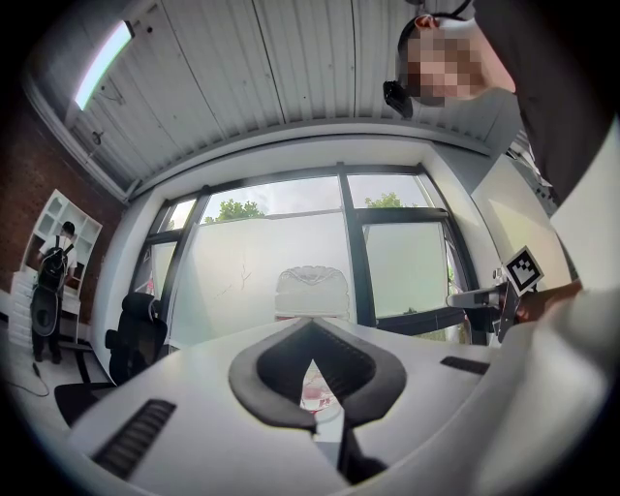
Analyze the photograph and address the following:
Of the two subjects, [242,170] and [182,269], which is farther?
[242,170]

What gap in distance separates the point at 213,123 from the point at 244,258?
59.91 inches

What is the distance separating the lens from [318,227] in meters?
1.173

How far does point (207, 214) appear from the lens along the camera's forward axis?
1487 millimetres

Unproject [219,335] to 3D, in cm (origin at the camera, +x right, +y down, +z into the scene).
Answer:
(-67.5, 66.6, 89.7)

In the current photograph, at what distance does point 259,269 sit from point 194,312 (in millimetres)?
714

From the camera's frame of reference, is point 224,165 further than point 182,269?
Yes

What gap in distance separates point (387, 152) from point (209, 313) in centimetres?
218.2

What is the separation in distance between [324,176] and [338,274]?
1.285 m

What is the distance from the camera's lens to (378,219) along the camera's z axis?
107.9 cm

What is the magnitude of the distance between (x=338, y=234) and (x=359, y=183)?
25.93 inches

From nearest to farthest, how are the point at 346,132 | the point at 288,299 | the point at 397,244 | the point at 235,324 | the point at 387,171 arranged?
the point at 288,299
the point at 235,324
the point at 397,244
the point at 346,132
the point at 387,171

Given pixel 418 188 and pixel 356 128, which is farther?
pixel 418 188

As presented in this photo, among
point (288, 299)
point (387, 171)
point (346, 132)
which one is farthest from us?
point (387, 171)

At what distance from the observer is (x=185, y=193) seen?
164.2 centimetres

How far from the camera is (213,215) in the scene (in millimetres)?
1458

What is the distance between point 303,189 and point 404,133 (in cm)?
118.3

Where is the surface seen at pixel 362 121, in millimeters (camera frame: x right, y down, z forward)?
(506, -1193, 1089)

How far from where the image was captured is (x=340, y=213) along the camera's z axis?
120.0cm

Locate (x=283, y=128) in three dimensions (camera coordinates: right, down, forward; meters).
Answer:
(-0.255, -1.164, 1.189)

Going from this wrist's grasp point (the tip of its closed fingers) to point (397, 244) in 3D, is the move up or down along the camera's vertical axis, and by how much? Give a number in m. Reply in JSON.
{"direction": "up", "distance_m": 0.072}

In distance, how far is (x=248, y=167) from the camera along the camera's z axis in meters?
1.404

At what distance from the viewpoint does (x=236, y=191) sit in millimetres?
1572

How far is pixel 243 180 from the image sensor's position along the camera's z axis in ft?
5.072

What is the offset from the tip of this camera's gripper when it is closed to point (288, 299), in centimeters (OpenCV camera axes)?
(-6.8, 9.5, 28.5)

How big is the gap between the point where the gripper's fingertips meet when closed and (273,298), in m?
0.955

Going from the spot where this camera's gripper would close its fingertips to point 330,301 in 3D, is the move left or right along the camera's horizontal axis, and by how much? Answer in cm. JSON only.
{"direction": "right", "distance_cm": 5.1}
